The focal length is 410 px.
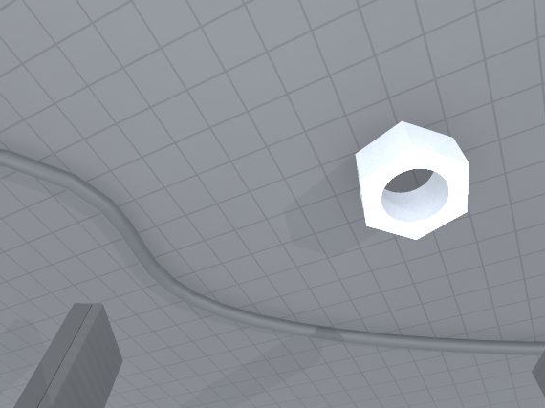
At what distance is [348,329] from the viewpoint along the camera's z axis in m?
0.157

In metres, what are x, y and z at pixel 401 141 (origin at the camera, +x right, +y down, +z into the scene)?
(0.031, -0.015, 0.099)

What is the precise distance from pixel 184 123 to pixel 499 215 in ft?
0.314

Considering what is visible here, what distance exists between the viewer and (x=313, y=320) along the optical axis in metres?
0.156

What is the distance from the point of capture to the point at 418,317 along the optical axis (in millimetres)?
151

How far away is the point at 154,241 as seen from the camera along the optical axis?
0.447 ft

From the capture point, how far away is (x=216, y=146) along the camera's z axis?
113 mm

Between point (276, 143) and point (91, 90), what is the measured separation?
0.050m

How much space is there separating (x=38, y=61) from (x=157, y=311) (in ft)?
0.315

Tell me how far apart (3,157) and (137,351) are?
0.324 feet

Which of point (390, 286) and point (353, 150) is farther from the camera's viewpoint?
point (390, 286)

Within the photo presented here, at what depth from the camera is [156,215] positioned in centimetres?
13.0

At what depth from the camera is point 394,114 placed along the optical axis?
10.4cm

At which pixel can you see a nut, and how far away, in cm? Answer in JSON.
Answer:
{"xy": [421, 201], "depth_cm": 11.2}

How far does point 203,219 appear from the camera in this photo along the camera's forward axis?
0.129 meters

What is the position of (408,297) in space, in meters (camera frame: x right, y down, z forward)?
(0.049, 0.033, 0.145)
